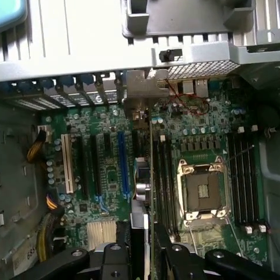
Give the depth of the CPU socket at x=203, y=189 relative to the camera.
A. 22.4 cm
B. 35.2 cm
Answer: B.
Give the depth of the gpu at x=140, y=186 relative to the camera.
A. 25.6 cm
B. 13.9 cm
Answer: B.
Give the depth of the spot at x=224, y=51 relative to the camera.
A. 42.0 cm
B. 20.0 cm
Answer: B.
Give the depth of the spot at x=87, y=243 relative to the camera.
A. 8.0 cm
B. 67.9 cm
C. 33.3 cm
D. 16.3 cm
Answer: C.
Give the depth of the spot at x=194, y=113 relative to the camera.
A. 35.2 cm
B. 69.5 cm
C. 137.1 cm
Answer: A.
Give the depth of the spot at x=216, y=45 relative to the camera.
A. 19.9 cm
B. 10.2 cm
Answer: A.
